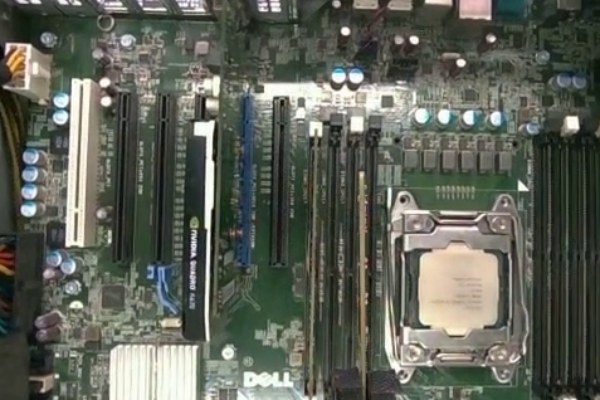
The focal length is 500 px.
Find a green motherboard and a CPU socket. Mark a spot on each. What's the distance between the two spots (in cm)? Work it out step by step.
Green motherboard: at (311, 239), depth ≈ 26.8 cm
CPU socket: at (455, 313), depth ≈ 26.5 cm
Offset across the image ≈ 8.7 cm
Depth offset = 26.8 − 26.5 = 0.3 cm
Straight-line distance = √(offset across the image² + depth offset²) = √(8.7² + 0.3²) = 8.7 cm
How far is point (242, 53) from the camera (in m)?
0.243
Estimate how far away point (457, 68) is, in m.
0.267
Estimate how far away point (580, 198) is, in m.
0.275
